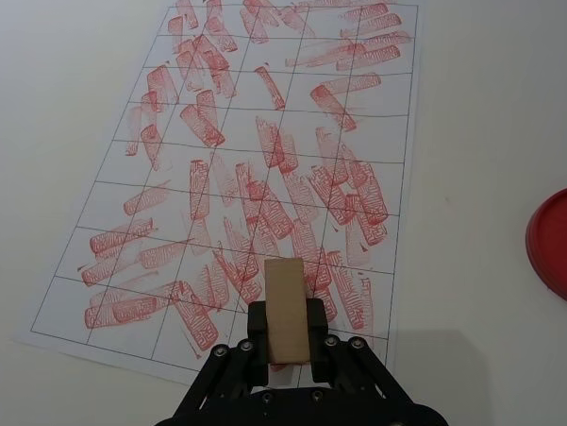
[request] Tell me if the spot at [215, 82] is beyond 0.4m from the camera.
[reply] nope
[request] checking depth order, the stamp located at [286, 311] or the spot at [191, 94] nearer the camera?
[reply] The nearer one is the stamp located at [286, 311].
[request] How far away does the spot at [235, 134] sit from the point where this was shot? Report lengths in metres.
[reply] It's about 0.24m away.
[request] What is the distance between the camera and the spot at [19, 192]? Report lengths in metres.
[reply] Its depth is about 0.25m.
